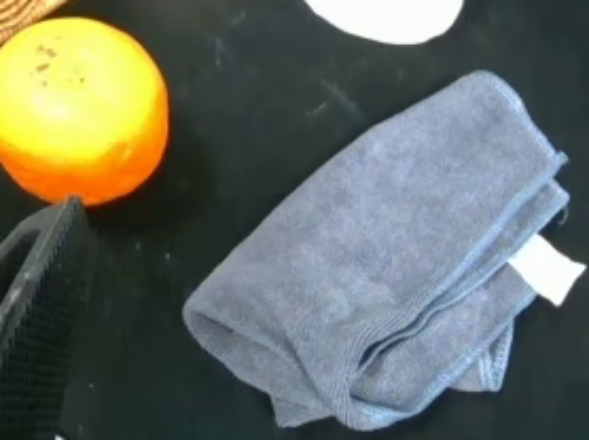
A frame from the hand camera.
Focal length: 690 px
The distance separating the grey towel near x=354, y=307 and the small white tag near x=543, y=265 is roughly 9.8 centimeters.
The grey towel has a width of 11.8 centimeters.
